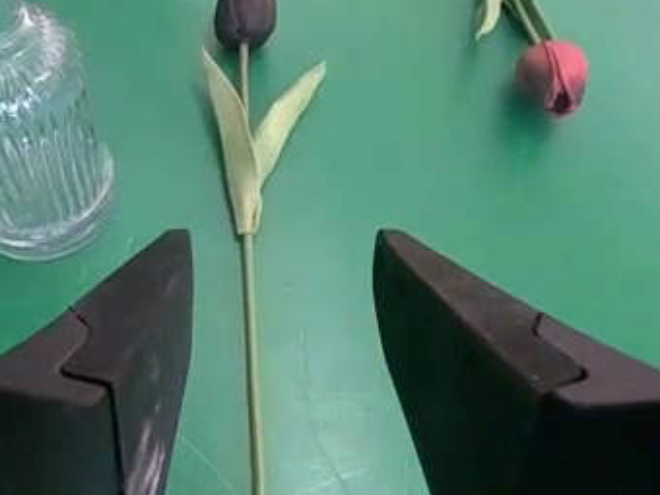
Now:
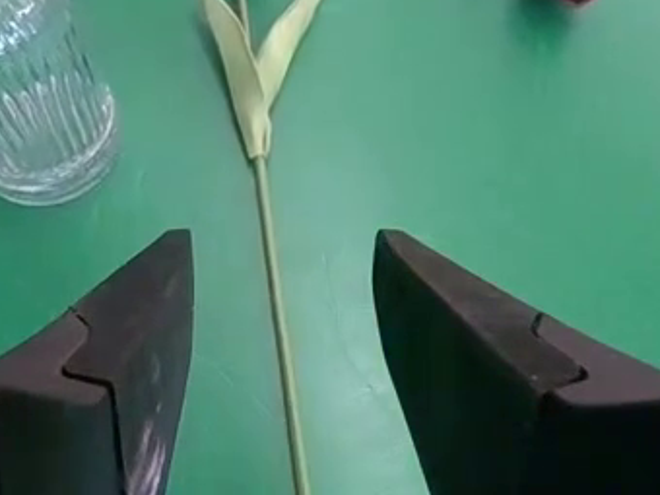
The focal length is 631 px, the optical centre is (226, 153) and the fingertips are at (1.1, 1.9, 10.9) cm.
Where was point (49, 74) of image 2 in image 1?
[56, 138]
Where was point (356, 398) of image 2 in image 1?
[321, 489]
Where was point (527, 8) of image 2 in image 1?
[511, 112]
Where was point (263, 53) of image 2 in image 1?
[259, 132]
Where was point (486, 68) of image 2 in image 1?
[469, 166]
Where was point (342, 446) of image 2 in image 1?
out of view
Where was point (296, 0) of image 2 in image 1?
[294, 84]
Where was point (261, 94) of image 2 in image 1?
[254, 172]
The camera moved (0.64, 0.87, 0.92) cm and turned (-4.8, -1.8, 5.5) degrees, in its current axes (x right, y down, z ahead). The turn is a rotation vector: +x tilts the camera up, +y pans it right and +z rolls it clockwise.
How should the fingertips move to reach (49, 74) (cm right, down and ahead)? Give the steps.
In image 1: (56, 138)
Lens distortion: small
With the camera's turn undone = (56, 138) rotated by (4.8, 1.8, -5.5) degrees = (73, 101)
Parallax in y = 101 - 74 = 27 px
Pixels from centre = 101 - 153 = -52 px
Depth = (focal length · move down - pixels from centre · move ahead) / parallax = (631 · 0.87 - (-52) · 0.92) / 27 = (548.97 - (-47.84)) / 27 = 596.81 / 27 = 22.1 cm
Right of the camera = (x - centre x) · depth / focal length = (49 - 226) · 22.1 / 631 = -6.2 cm
Down from the camera = (y - centre y) · depth / focal length = (74 - 153) · 22.1 / 631 = -2.8 cm
Offset = (right, down, depth) - fingertips = (-6.2, -2.8, 22.1) - (1.1, 1.9, 10.9) = (-7.3, -4.7, 11.2) cm
Between the fingers? no
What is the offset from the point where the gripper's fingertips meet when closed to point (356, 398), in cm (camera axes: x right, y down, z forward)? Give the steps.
In image 1: (321, 489)
Lens distortion: small, but the point shifts too little to triangulate reliably
Depth by eye ≈ 21.8 cm
Right of the camera = (x - centre x) · depth / focal length = (356 - 226) · 21.8 / 631 = 4.5 cm
Down from the camera = (y - centre y) · depth / focal length = (398 - 153) · 21.8 / 631 = 8.5 cm
Offset = (right, down, depth) - fingertips = (4.5, 8.5, 21.8) - (1.1, 1.9, 10.9) = (3.4, 6.6, 10.9) cm
Between the fingers? no
